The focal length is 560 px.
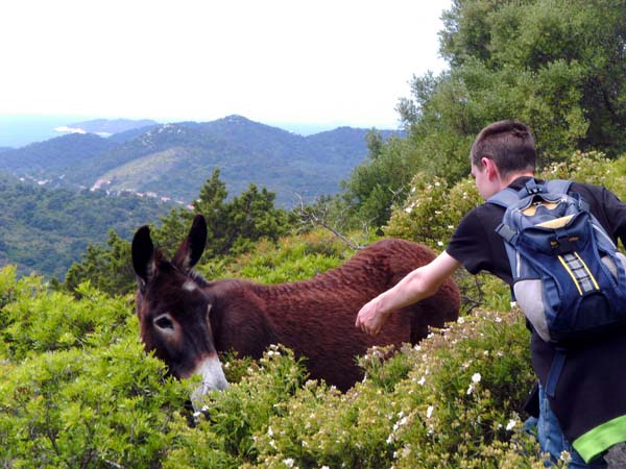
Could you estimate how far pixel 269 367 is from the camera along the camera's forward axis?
4.52m

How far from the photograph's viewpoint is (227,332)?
5.28 m

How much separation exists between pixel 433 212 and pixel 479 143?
20.7 feet

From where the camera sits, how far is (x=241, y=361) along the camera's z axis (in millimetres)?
5059

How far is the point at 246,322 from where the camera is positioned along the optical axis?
5.37 meters

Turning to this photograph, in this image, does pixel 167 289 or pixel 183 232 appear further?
pixel 183 232

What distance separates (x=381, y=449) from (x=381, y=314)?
85 cm

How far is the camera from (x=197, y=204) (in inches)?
1094

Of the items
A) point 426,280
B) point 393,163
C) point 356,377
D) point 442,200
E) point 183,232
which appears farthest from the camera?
point 393,163

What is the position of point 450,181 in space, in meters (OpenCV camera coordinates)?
(5.81, -2.23, 23.89)

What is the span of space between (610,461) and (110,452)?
289 cm

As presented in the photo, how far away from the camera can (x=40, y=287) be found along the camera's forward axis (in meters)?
7.51

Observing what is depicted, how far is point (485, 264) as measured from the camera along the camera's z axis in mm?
2947

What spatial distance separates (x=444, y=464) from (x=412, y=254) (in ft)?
11.2

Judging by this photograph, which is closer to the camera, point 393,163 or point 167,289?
point 167,289

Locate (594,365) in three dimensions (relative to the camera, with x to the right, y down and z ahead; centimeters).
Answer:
(127, 59, 256)

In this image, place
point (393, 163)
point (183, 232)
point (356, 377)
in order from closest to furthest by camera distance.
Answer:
point (356, 377)
point (183, 232)
point (393, 163)

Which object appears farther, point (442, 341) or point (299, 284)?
point (299, 284)

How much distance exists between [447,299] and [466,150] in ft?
62.9

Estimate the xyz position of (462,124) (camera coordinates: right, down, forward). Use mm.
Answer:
(7062, -5192, 26625)

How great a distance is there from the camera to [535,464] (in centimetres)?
257

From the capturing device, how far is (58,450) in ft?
11.6

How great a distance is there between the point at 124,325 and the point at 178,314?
1.97 meters
